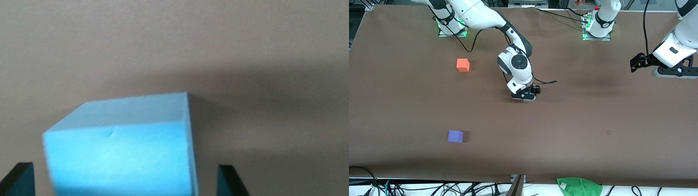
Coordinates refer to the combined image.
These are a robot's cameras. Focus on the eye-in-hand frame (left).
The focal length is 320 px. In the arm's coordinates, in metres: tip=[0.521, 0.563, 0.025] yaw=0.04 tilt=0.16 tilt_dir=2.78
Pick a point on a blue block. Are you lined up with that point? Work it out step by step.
Blue block: at (123, 170)
Spot straight below the gripper: (128, 171)
Error right in the picture ≈ 0.006 m
Error up in the picture ≈ 0.016 m
Picture right, in the arm's axes = (cos(yaw), sin(yaw)) = (cos(0.04), sin(0.04)) = (0.999, 0.040)
Picture up, in the arm's axes = (-sin(yaw), cos(yaw)) = (-0.040, 0.999)
Move = error right · picture right + error up · picture up = 0.006 · (0.999, 0.040) + 0.016 · (-0.040, 0.999) = (0.005, 0.016) m
Goal = tip + move = (0.521, 0.563) + (0.005, 0.016) = (0.526, 0.579) m
Length of the move = √(0.005² + 0.016²) = 0.017 m
Lined up (within 0.02 m)? 0.017 < 0.02, so yes
